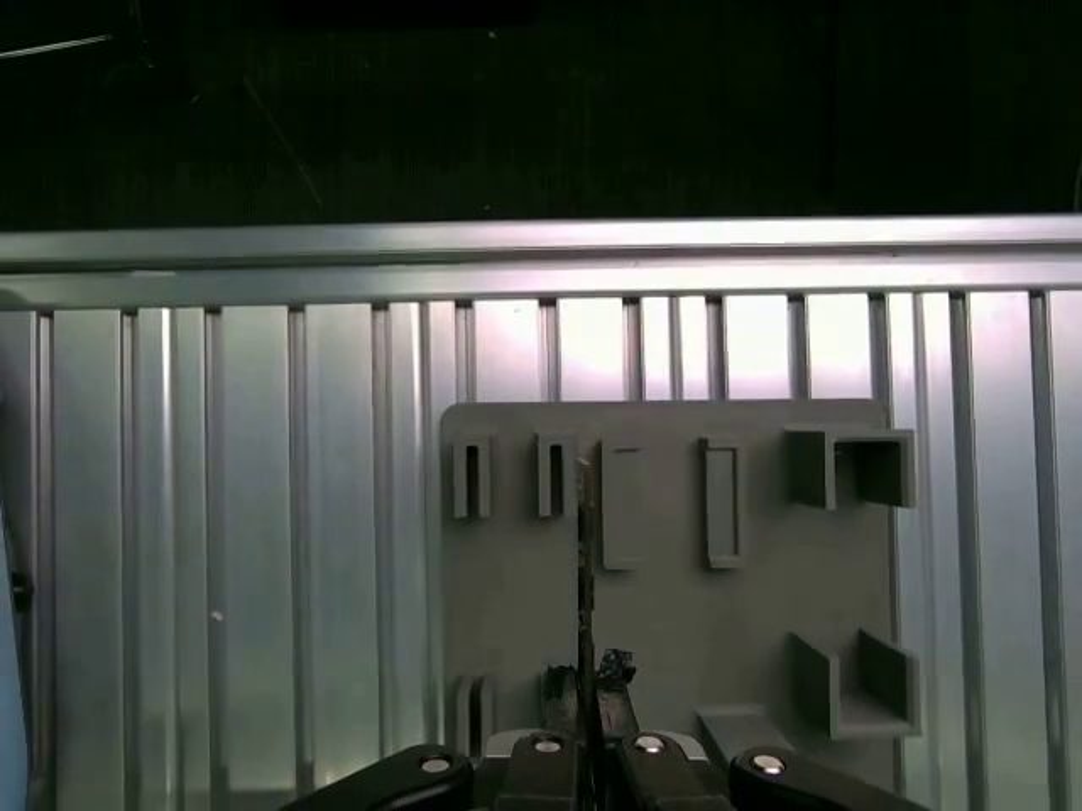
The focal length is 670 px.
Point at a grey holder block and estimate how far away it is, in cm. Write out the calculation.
Pixel: (873, 455)
Edge pixels: (788, 468), (913, 468)
Size in the image = 913 - 788 = 125 px
Real size: about 5.1 cm
Depth = focal length * real size / size in the image = 670 * 5.1 / 125 = 27.3 cm
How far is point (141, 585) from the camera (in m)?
0.31
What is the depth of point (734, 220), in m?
0.32
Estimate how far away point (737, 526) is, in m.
0.30
